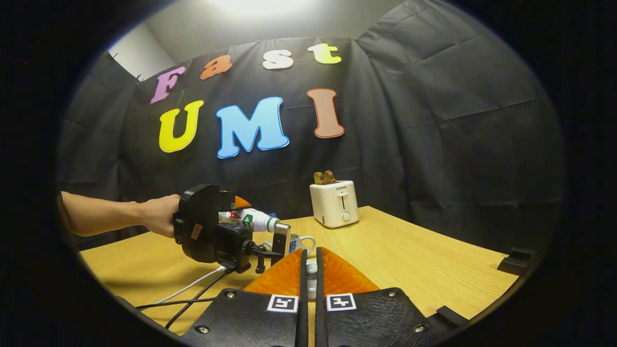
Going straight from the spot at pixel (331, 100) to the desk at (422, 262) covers 89.8 cm.
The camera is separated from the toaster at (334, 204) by 54.2 cm.
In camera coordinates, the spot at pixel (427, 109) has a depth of 54.6 cm.
